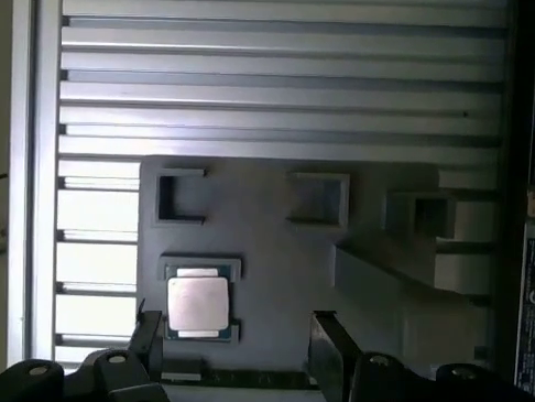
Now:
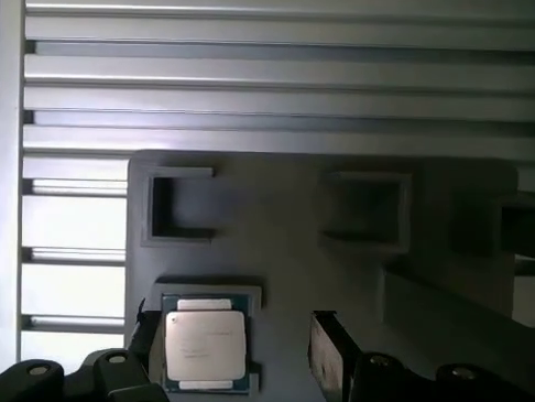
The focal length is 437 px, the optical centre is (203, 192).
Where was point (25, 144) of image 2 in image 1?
[60, 150]
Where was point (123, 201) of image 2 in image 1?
[136, 194]
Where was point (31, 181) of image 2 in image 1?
[64, 178]
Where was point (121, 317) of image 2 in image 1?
[134, 284]
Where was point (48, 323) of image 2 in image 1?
[77, 289]
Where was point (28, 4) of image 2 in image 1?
[63, 43]
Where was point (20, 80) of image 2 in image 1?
[56, 101]
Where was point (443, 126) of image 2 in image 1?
[382, 137]
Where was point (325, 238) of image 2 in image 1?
[290, 223]
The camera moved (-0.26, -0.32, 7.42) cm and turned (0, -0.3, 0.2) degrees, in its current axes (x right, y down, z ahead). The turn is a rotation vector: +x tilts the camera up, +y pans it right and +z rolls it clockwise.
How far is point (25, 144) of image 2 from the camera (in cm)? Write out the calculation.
In image 1: (60, 150)
Lens distortion: small
Without the rotation = (60, 150) rotated by (0, 0.3, -0.2) degrees = (62, 151)
Shift in x = 62 - 25 = 37 px
Pixels from centre = 62 - 203 = -141 px
Depth = (focal length · move right - pixels from centre · move ahead) / shift = (437 · (-0.26) - (-141) · 7.42) / 37 = (-113.62 - (-1046.22)) / 37 = 932.6 / 37 = 25.2 cm
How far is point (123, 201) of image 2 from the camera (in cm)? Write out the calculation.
In image 1: (136, 194)
Lens distortion: small
Without the rotation = (136, 194) rotated by (0, 0.3, -0.2) degrees = (138, 194)
Shift in x = 138 - 123 = 15 px
Pixels from centre = 138 - 203 = -65 px
Depth = (focal length · move right - pixels from centre · move ahead) / shift = (437 · (-0.26) - (-65) · 7.42) / 15 = (-113.62 - (-482.3)) / 15 = 368.68 / 15 = 24.6 cm
